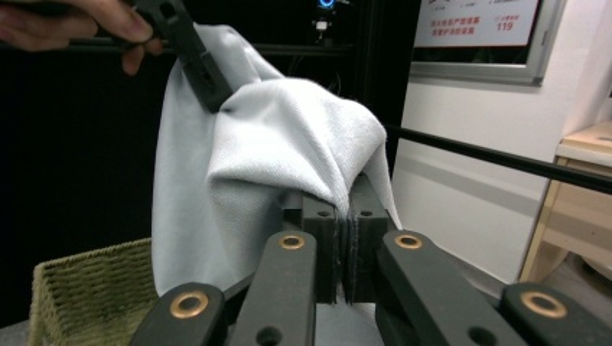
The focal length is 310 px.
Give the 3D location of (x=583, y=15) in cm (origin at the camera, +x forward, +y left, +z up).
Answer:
(103.2, -91.9, 52.1)

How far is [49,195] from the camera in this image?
3.052ft

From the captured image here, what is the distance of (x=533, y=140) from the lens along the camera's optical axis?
3.903 feet

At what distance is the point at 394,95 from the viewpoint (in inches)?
56.10

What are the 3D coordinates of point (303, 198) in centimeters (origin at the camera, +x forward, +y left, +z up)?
(9.2, 0.0, -0.7)

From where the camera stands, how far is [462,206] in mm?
1477

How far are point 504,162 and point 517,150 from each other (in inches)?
11.32

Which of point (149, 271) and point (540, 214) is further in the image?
point (540, 214)

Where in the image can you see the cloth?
[289, 144]

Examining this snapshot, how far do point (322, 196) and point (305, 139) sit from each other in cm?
2.1

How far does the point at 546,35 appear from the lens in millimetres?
1105

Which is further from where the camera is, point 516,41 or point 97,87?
point 516,41

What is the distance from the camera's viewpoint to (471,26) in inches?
51.05

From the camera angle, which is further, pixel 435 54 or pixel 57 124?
pixel 435 54

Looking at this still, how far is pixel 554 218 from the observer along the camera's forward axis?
1.221 meters

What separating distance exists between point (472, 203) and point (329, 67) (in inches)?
36.37

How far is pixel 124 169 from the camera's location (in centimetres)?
102.7

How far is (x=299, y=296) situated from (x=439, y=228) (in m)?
1.699
